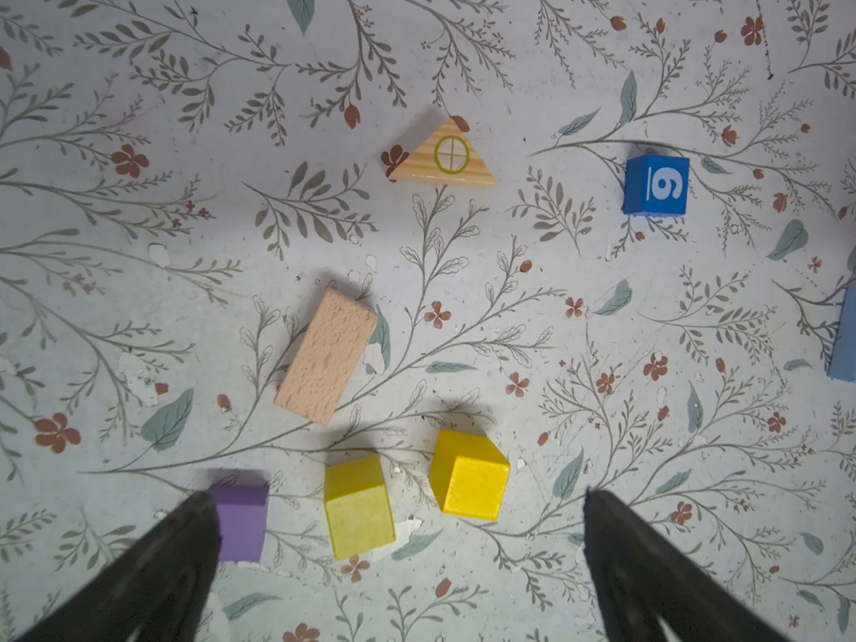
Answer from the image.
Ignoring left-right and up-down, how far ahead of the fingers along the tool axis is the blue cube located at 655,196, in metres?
approximately 0.155 m

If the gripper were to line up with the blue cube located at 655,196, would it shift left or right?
right

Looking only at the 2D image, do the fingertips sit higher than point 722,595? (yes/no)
yes

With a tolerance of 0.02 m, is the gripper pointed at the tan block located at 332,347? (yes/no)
no

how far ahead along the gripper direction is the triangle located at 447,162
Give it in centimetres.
approximately 14.3 cm

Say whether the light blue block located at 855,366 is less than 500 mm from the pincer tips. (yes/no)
yes

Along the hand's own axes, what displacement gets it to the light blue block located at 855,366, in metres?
0.299 m to the right, 0.068 m down and 0.144 m forward

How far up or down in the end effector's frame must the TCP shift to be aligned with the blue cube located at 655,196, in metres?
0.035 m up

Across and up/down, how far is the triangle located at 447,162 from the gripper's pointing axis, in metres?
0.023 m to the right and 0.054 m up

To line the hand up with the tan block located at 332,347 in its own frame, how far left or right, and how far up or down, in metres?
0.035 m to the left and 0.023 m down

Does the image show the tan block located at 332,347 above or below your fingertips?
above

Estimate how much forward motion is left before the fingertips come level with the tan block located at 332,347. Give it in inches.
approximately 4.0 in

